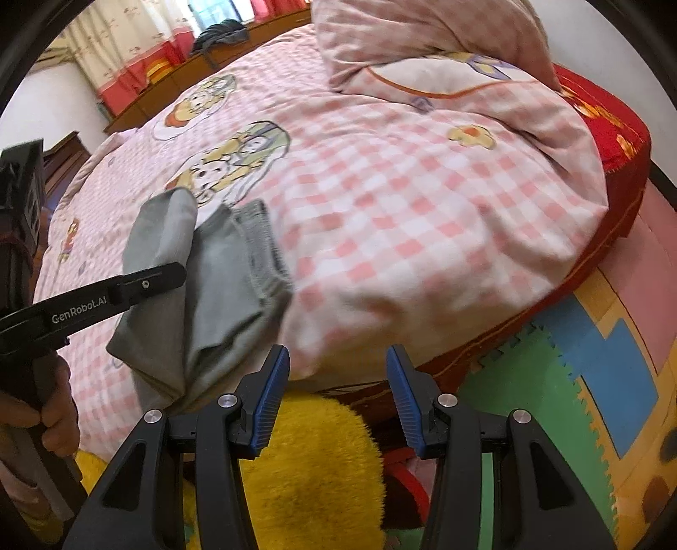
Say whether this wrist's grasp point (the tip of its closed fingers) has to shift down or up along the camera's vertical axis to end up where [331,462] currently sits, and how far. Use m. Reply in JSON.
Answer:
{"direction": "down", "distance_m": 0.088}

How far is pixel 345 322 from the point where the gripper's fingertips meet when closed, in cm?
4.2

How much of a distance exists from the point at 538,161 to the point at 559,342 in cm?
50.9

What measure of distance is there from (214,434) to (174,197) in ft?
0.805

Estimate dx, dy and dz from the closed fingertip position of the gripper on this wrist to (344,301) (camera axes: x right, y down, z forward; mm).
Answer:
(2, -26, 39)

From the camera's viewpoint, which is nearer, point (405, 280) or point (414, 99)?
point (405, 280)

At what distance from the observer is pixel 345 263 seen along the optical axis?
0.184m

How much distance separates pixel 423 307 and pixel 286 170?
212 millimetres

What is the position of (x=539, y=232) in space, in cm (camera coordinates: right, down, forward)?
(16.4, -4.3, 16.4)

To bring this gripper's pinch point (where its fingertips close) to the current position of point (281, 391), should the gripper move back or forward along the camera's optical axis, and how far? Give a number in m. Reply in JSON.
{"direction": "back", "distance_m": 0.032}

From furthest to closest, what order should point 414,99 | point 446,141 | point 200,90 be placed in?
point 200,90 > point 414,99 > point 446,141

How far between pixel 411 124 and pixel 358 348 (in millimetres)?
263

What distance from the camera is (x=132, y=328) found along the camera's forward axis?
5.35 inches

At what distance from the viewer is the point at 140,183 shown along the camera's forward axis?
496mm

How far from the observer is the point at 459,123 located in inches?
9.01

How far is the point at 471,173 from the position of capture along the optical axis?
19.1cm

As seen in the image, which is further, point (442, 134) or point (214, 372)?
point (442, 134)

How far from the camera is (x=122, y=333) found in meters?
0.132

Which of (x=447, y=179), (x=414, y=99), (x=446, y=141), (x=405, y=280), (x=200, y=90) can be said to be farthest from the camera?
(x=200, y=90)

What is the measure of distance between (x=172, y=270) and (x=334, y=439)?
0.553ft

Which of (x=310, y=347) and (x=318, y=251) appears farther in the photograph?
(x=318, y=251)

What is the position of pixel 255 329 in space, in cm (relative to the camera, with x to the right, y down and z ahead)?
(-5.5, 2.9, 16.3)

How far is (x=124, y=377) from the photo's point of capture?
20.4cm

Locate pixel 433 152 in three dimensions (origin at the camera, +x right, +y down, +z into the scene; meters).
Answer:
(0.091, -0.129, 0.218)

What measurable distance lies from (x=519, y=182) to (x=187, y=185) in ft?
1.540

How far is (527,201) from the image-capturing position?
6.96 inches

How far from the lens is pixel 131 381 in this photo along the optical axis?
200 mm
